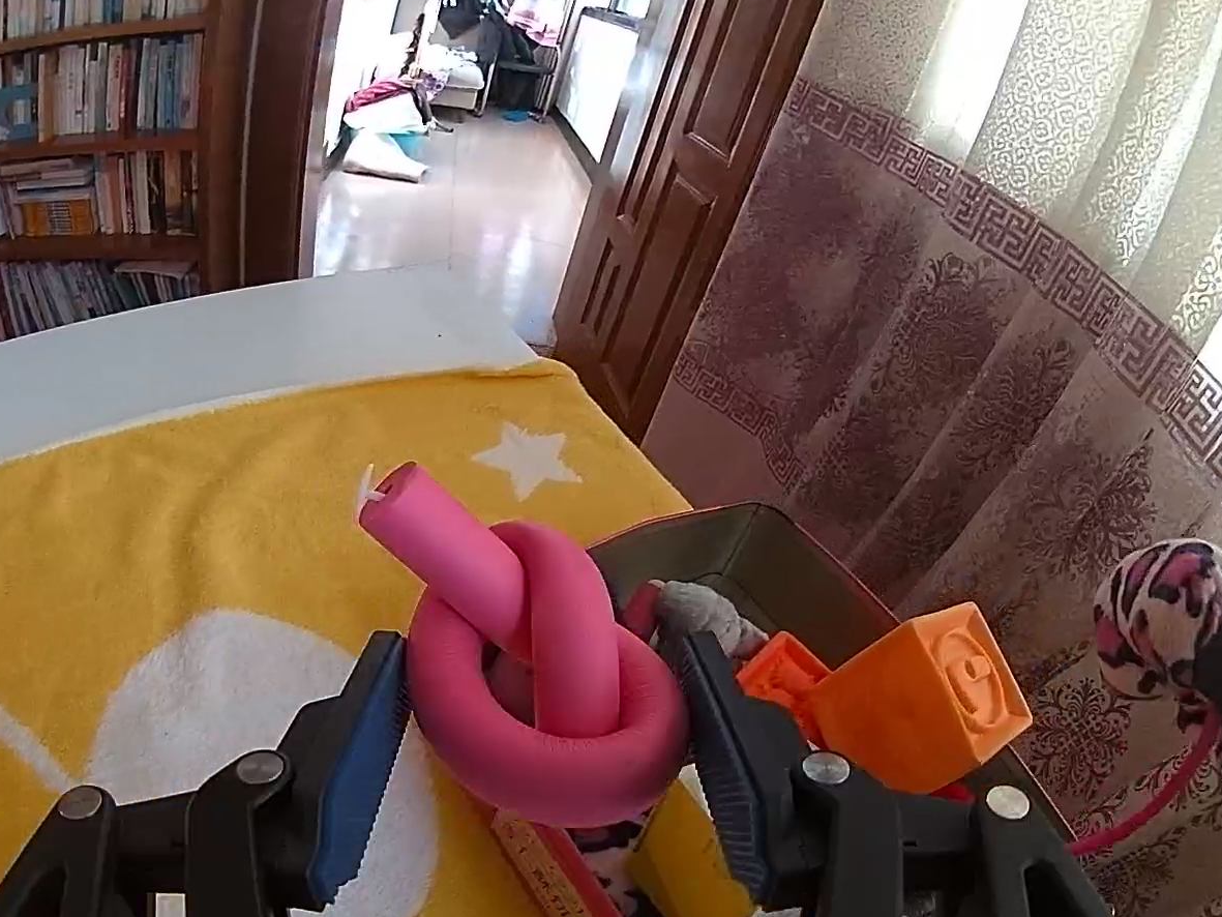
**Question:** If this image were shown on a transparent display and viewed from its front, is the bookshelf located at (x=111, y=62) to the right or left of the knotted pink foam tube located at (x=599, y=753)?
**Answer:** left

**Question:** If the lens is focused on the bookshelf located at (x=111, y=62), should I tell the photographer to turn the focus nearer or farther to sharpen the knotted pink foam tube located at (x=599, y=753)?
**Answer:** nearer

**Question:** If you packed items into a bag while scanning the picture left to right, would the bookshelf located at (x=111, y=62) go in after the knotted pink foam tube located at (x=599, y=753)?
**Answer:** no

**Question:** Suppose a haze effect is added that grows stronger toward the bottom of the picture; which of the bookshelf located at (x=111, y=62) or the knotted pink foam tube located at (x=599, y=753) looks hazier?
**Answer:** the knotted pink foam tube

